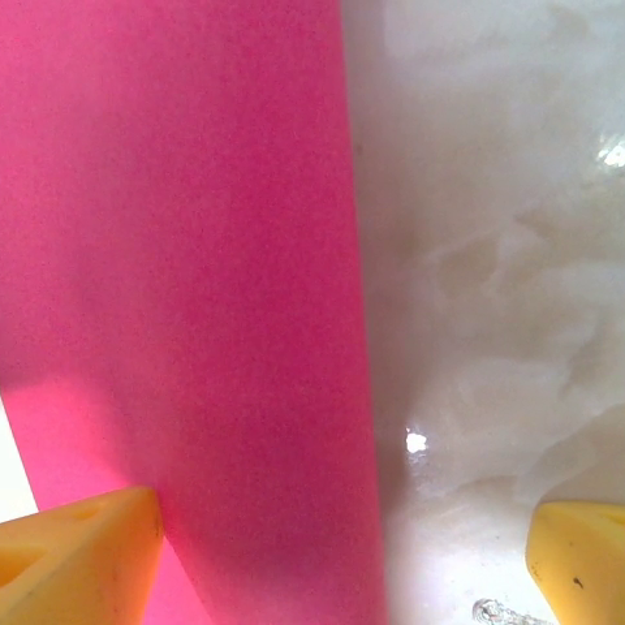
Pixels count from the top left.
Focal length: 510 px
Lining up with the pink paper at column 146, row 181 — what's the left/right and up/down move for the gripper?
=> Left 3.3 centimetres, up 5.7 centimetres.
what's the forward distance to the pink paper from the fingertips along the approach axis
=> 1.2 centimetres.
